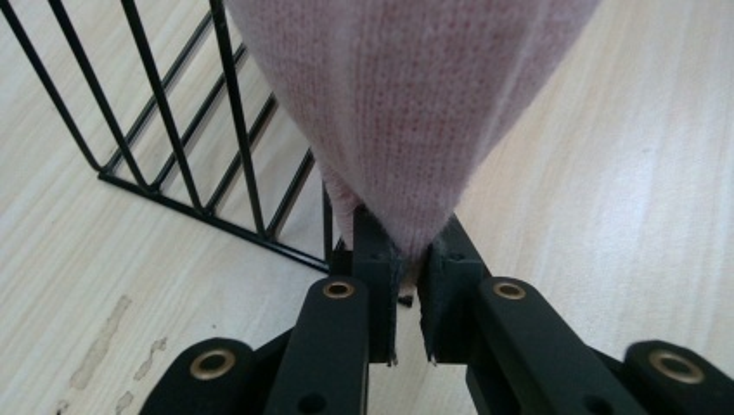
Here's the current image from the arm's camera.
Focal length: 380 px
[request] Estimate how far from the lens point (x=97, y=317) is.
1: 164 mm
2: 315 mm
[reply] 1
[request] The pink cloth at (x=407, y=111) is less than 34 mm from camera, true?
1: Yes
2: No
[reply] 2
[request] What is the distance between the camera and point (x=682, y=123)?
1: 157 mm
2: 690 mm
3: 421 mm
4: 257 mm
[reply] 1
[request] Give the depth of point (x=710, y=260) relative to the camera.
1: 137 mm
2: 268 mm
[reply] 1
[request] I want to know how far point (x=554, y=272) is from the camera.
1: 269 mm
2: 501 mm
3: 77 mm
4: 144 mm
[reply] 4
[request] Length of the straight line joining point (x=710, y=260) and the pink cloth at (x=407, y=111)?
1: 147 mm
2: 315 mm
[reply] 1
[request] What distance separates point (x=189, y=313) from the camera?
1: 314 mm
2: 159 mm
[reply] 2
